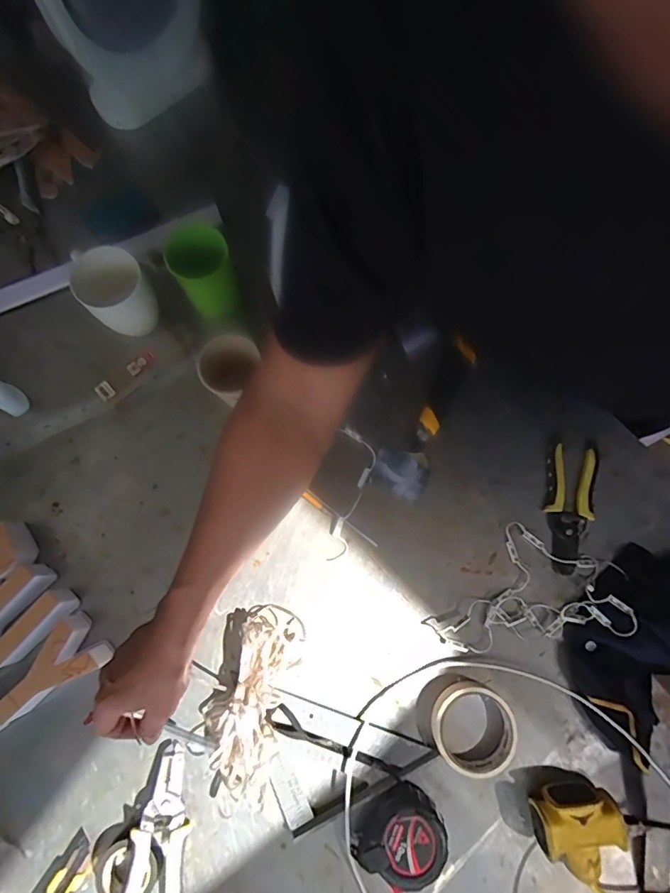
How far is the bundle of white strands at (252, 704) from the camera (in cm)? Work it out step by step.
Endpoints: (281, 607), (230, 795)
Real size ≈ 21.7 cm
Size in the image = sqrt((281 - 230)^2 + (795 - 607)^2) = 195 px
Focal length ≈ 460 px
Depth = focal length * real size / size in the image = 460 * 21.7 / 195 = 51.2 cm
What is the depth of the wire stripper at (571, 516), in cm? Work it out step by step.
Endpoints: (564, 444), (553, 569)
Real size ≈ 15.7 cm
Size in the image = sqrt((564 - 553)^2 + (569 - 444)^2) = 125 px
Depth = focal length * real size / size in the image = 460 * 15.7 / 125 = 57.8 cm
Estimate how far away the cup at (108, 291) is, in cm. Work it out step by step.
Endpoints: (117, 246), (117, 333)
Real size ≈ 10.8 cm
Size in the image = 333 - 246 = 87 px
Depth = focal length * real size / size in the image = 460 * 10.8 / 87 = 57.1 cm
